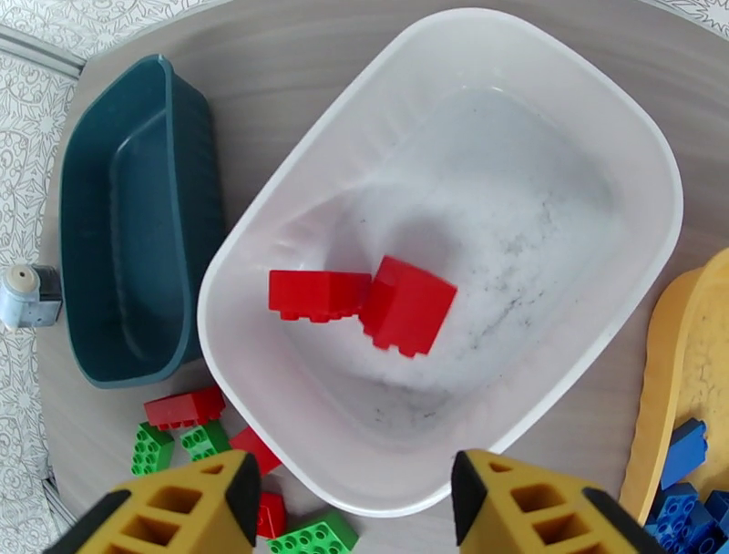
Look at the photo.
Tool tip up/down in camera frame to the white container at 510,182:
up
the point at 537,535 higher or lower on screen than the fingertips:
lower
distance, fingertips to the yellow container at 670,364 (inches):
5.7
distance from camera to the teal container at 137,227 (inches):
11.5
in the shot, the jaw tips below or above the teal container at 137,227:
below
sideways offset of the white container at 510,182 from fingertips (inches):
right: 3.1
